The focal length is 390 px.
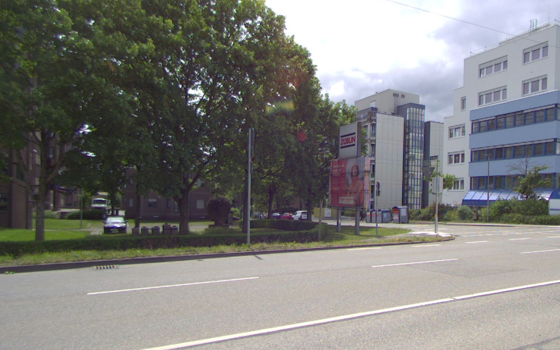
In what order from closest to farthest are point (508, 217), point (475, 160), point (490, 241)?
point (490, 241) → point (508, 217) → point (475, 160)

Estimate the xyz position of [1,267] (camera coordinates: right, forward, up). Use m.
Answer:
(-6.04, 8.88, -1.96)

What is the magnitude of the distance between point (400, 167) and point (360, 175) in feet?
174

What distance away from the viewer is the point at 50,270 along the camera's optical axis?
28.8 ft

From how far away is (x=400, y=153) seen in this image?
2800 inches

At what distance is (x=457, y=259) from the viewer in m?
9.60

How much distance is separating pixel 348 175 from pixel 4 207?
97.4 feet

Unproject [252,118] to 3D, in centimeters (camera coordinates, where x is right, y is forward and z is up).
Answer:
(-126, 1857, 254)

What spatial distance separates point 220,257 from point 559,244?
11926 mm

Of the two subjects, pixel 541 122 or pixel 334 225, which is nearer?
pixel 334 225

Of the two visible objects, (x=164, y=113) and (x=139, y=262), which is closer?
(x=139, y=262)

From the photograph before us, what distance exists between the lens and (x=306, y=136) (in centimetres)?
2537

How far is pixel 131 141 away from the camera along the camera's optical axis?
15767 mm

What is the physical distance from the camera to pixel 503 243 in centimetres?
1368

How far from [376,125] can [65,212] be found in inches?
1934

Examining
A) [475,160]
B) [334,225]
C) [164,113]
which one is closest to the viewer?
[164,113]

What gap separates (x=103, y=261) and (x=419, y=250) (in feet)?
29.3

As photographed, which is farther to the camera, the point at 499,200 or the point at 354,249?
the point at 499,200

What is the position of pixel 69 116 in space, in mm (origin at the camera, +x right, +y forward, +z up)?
(-7593, 14949, 2015)

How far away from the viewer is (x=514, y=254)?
34.7 ft

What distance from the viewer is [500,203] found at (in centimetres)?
3646

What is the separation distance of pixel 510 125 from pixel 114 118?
149 feet

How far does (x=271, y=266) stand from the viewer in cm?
907
